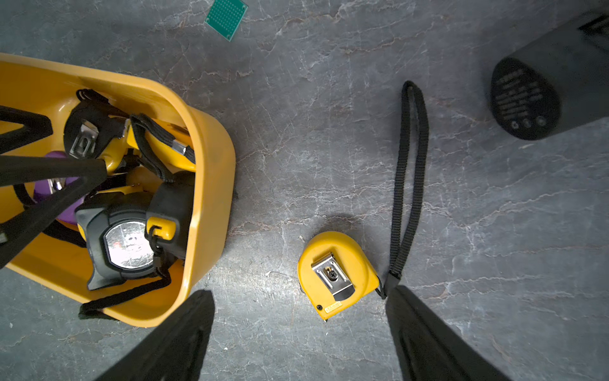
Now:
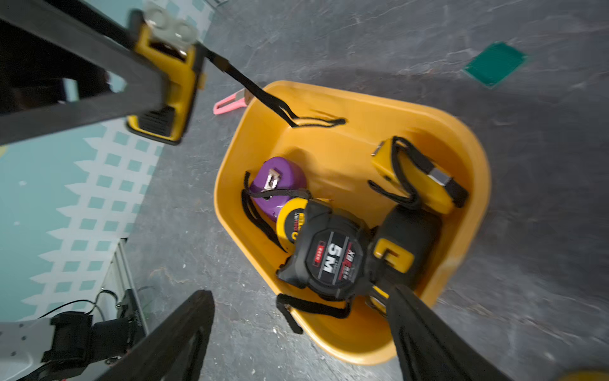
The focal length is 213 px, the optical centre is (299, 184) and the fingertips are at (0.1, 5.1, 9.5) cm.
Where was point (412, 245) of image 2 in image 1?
[175, 212]
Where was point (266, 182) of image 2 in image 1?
[50, 187]
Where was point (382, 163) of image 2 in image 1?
[133, 145]
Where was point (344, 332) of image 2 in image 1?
[162, 299]
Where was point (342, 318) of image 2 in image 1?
[166, 286]
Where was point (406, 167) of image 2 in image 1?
[154, 145]
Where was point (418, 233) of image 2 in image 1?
[179, 199]
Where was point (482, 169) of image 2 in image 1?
[194, 134]
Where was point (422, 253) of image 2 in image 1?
[186, 215]
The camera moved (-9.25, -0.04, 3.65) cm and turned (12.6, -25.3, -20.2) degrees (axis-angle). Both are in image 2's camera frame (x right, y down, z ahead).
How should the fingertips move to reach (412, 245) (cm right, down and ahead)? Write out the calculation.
Same point in image 1: (175, 212)
Lens distortion: small
Corrected for the turn = (175, 212) rotated by (-12.6, 25.3, 20.2) degrees = (268, 229)
Disparity in x = 268 - 412 = -144 px
Pixels from centre = 268 - 299 = -31 px
Depth = (focal length · move right - pixels from centre · move ahead) / disparity = (213 · (-9.25) - (-31) · 3.65) / (-144) = (-1970.25 - (-113.15)) / (-144) = -1857.1 / (-144) = 12.9 cm
Right of the camera ≈ 6.8 cm
Down from the camera ≈ 3.4 cm
From the fingertips = (right, down, depth) - fingertips = (6.8, 3.4, 12.9) - (0.1, 5.1, 9.5) = (6.7, -1.7, 3.4) cm
Would the fingertips close on that exact spot? no
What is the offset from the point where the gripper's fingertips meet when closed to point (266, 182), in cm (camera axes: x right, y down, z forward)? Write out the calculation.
Same point in image 1: (50, 187)
Lens distortion: small
Corrected for the turn = (50, 187) rotated by (-12.6, 25.3, 20.2) degrees = (206, 178)
Disparity in x = 206 - 266 = -60 px
Pixels from centre = 206 - 299 = -93 px
Depth = (focal length · move right - pixels from centre · move ahead) / disparity = (213 · (-9.25) - (-93) · 3.65) / (-60) = (-1970.25 - (-339.45)) / (-60) = -1630.8 / (-60) = 27.2 cm
Right of the camera = (x - centre x) · depth / focal length = (266 - 299) · 27.2 / 213 = -4.2 cm
Down from the camera = (y - centre y) · depth / focal length = (182 - 184) · 27.2 / 213 = -0.3 cm
From the fingertips = (right, down, depth) - fingertips = (-4.2, -0.3, 27.2) - (0.1, 5.1, 9.5) = (-4.3, -5.4, 17.7) cm
Would the fingertips close on that exact spot? no
